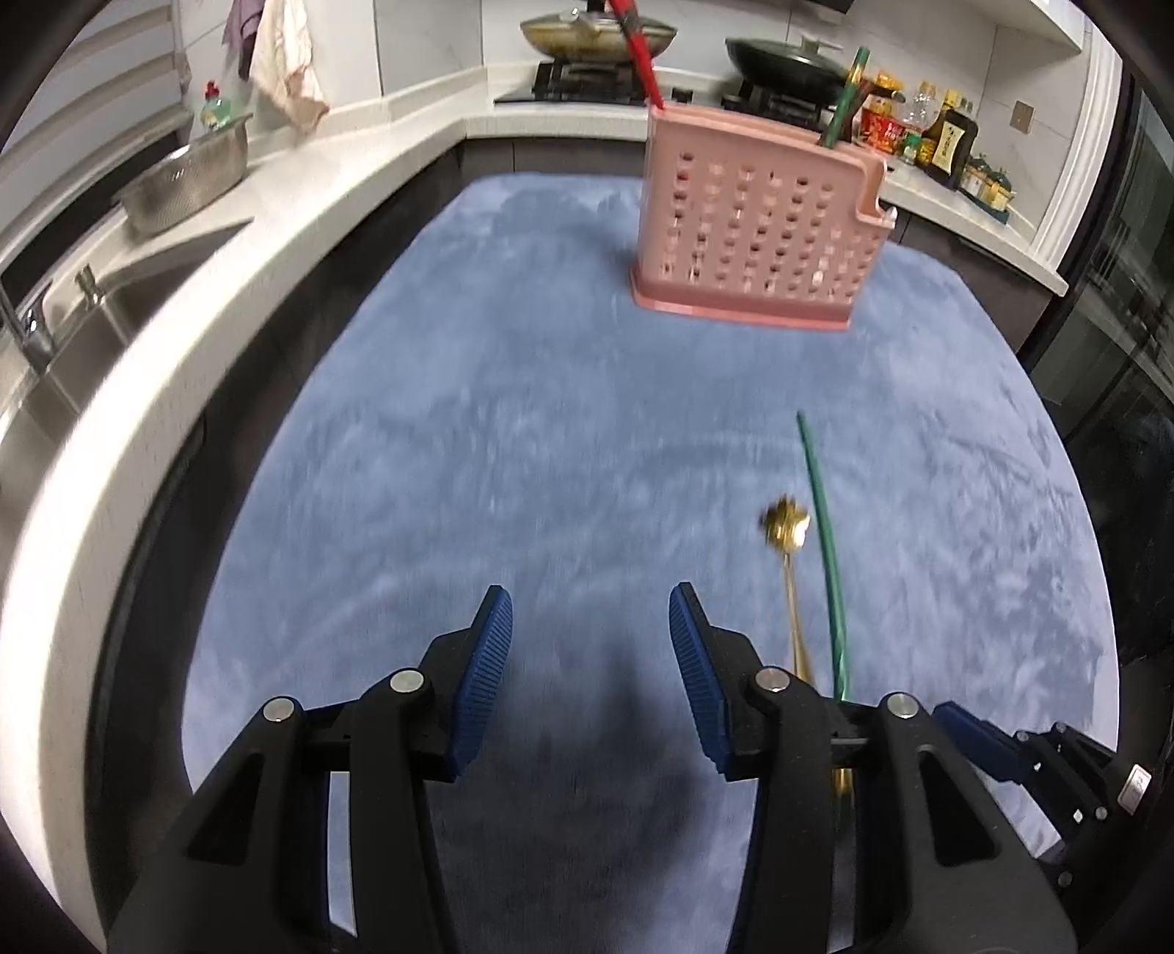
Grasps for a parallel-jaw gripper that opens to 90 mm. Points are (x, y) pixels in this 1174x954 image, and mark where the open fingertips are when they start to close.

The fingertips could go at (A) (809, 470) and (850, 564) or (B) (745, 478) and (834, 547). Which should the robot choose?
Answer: B

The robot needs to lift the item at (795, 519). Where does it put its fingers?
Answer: [[753, 494], [818, 556]]

